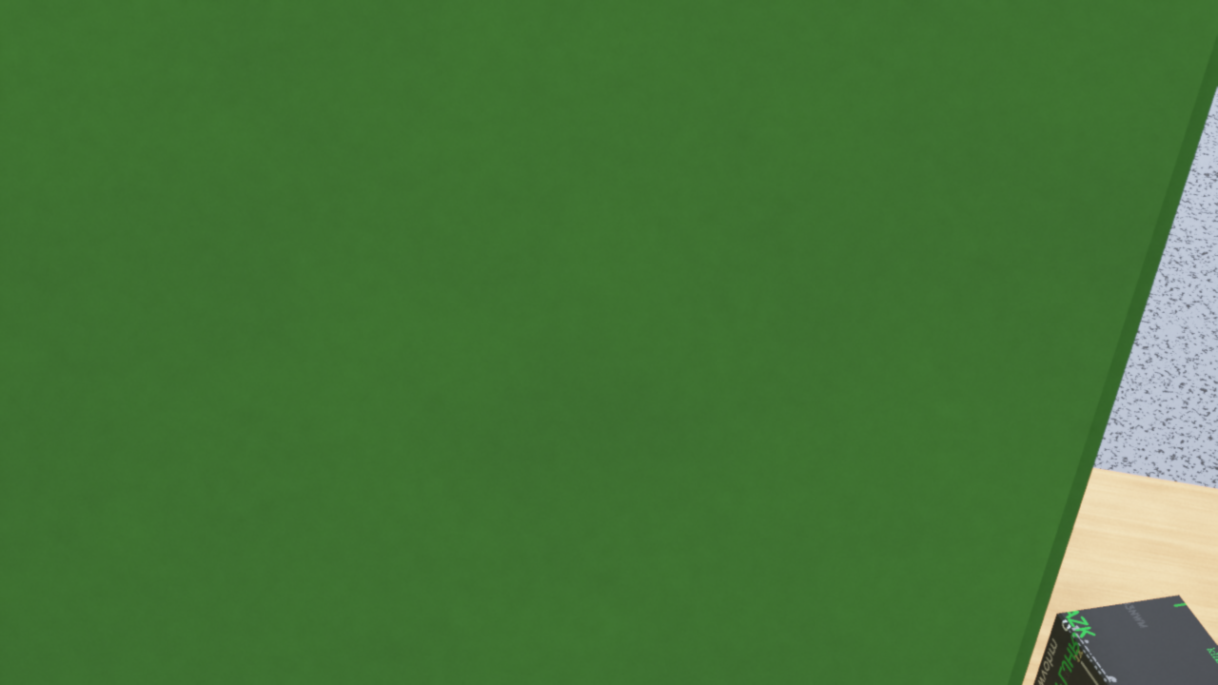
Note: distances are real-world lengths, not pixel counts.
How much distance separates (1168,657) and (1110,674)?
0.073ft

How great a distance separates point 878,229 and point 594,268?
4.0 centimetres

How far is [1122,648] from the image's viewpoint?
34.74 inches

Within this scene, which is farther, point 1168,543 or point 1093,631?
point 1168,543

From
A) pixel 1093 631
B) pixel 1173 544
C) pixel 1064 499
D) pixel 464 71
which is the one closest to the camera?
pixel 464 71

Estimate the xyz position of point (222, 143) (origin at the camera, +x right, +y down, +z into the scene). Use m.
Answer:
(-0.052, -0.027, 0.392)

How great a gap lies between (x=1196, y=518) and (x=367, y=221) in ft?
2.239

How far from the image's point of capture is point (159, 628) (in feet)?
1.455

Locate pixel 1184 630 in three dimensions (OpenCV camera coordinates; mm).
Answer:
(177, 89, 894)

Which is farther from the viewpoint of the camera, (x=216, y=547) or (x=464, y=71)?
(x=216, y=547)

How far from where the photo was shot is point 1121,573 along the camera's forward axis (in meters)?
1.000

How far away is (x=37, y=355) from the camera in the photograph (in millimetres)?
415

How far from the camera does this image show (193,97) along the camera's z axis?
388mm

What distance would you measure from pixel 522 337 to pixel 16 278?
0.235 feet

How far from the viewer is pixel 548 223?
15.62 inches

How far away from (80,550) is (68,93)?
80 millimetres

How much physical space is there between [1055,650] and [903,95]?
53.7cm

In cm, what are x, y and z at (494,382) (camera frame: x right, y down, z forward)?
(-1.6, 0.6, 41.3)

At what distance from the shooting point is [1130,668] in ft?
2.872

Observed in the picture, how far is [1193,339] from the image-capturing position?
1.130 metres

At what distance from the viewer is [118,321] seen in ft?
1.346

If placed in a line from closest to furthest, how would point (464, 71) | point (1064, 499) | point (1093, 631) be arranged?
1. point (464, 71)
2. point (1064, 499)
3. point (1093, 631)
